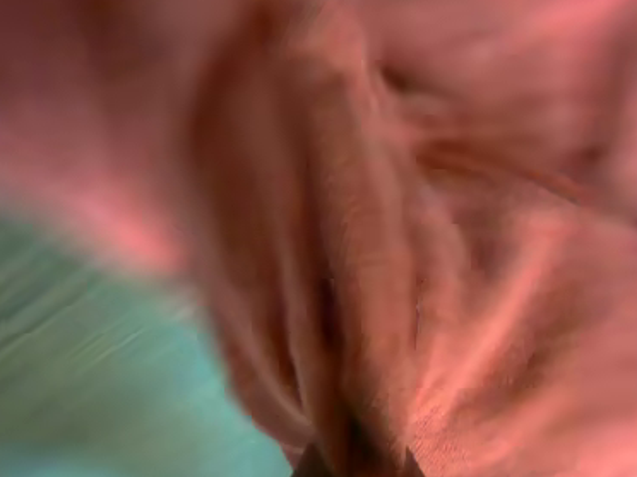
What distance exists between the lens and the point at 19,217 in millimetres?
218

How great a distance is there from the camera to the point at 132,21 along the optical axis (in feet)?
0.586

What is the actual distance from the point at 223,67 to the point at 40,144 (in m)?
0.075

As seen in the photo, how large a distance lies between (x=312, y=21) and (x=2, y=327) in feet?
0.608

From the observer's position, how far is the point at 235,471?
0.882 ft

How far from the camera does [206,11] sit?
6.83 inches

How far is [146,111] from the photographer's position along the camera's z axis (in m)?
0.193

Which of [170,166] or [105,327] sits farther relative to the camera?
[105,327]

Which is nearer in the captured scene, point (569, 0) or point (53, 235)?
point (569, 0)

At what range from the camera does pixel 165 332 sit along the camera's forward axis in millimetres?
235

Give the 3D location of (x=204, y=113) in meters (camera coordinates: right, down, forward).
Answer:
(-0.037, -0.041, 0.187)

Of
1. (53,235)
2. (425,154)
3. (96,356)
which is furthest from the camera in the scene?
(96,356)

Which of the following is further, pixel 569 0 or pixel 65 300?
pixel 65 300

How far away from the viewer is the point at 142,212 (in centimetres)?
21.0

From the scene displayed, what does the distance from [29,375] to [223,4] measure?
0.615 feet

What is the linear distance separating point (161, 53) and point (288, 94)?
0.044 m

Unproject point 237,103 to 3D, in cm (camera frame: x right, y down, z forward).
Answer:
(-2.6, -4.3, 18.2)

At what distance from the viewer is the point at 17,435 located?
0.907ft

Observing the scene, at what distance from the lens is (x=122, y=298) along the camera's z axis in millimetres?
230

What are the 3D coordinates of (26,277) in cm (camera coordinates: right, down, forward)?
(-11.7, 1.6, 23.1)

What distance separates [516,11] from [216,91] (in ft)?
0.315

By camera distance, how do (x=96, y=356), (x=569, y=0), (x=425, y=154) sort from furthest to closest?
1. (x=96, y=356)
2. (x=425, y=154)
3. (x=569, y=0)
